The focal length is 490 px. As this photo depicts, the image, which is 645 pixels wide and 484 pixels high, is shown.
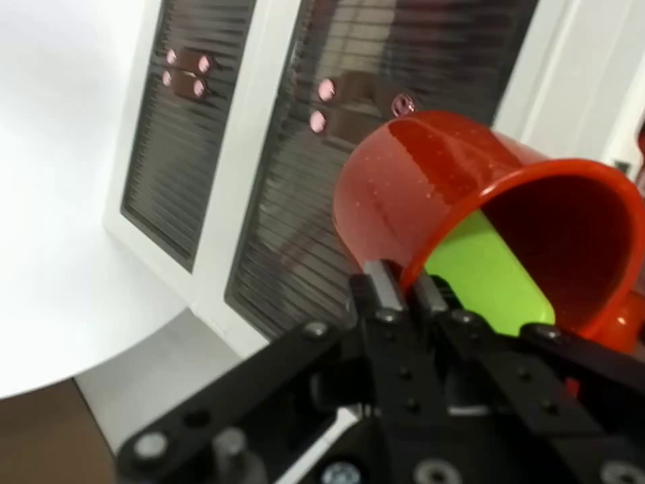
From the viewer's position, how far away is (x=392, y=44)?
13.41 inches

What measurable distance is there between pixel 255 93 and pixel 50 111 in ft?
0.985

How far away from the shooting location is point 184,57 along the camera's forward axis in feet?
1.767

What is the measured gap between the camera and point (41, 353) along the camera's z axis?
0.698 meters

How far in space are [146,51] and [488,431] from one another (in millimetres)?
618

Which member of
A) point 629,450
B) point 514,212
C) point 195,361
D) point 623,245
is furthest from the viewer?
point 195,361

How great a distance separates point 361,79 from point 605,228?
21.7 centimetres

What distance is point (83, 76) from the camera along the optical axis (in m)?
0.595

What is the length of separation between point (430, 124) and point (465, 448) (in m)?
0.148

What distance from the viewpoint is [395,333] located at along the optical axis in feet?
0.401

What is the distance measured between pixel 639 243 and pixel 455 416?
0.126 m

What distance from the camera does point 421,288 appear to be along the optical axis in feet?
0.489

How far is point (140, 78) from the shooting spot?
0.610 meters

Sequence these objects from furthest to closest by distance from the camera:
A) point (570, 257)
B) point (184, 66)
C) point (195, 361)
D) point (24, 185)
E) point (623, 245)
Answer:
point (195, 361), point (24, 185), point (184, 66), point (570, 257), point (623, 245)

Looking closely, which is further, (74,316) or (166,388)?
(166,388)

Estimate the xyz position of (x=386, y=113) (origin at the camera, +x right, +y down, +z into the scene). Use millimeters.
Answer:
(43, -88, 339)

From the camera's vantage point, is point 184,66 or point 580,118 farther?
point 184,66

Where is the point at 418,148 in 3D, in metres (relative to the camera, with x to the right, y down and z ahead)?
(0.036, -0.036, 0.188)

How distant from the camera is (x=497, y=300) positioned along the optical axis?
182 mm

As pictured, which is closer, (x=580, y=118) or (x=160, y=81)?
(x=580, y=118)

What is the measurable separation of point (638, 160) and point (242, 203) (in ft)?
1.038

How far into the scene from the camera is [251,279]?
45.4cm

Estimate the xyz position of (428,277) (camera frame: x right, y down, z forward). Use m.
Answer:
(0.033, 0.011, 0.155)
